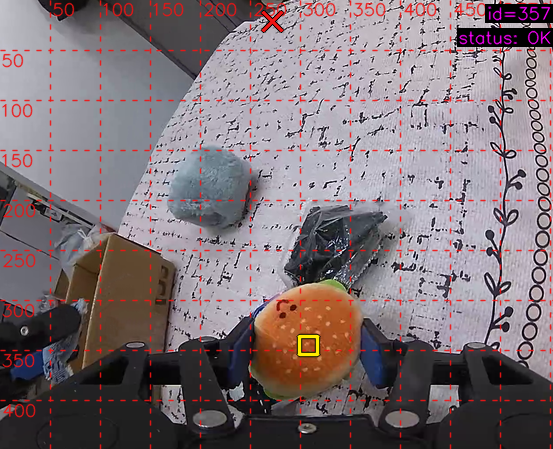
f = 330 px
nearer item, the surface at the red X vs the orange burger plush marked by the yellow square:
orange burger plush marked by the yellow square
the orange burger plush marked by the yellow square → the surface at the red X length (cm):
65
